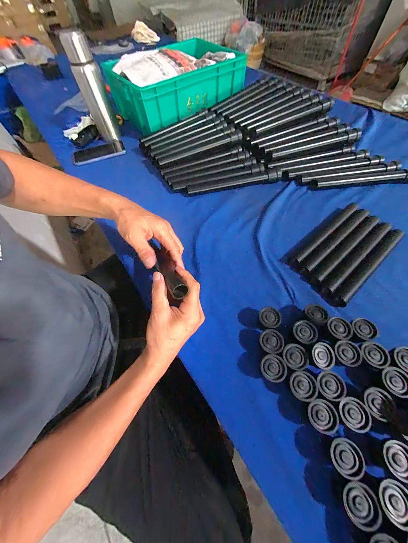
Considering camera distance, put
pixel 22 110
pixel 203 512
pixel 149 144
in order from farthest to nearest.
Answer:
pixel 22 110
pixel 149 144
pixel 203 512

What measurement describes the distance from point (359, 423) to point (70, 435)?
35.9cm

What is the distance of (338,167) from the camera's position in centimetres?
51.2

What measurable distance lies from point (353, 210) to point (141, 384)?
0.538m

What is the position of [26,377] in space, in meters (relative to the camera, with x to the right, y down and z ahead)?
(-0.209, 0.125, 0.233)

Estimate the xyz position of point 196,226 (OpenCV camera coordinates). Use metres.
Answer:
(-0.019, -0.106, 0.473)

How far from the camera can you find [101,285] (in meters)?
0.467

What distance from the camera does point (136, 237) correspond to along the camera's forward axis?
0.313 meters

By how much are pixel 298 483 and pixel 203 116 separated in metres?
0.834

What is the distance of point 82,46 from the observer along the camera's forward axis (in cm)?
48.9

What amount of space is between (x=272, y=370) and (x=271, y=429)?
73 millimetres

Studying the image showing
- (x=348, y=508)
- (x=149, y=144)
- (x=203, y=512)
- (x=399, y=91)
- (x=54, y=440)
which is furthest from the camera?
(x=399, y=91)

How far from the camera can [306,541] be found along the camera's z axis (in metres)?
0.209

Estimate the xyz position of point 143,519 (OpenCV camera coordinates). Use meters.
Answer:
(-0.091, 0.375, 0.299)

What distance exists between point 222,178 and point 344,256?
1.119 ft

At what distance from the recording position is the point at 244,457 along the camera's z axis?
246 millimetres

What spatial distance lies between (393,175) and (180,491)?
800 mm

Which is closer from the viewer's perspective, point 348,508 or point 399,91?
point 348,508

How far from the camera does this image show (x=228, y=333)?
0.341 metres

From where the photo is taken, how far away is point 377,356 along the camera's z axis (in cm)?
27.8

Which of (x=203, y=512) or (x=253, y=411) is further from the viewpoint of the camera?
(x=203, y=512)

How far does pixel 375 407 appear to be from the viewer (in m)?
0.249

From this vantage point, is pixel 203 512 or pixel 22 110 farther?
pixel 22 110
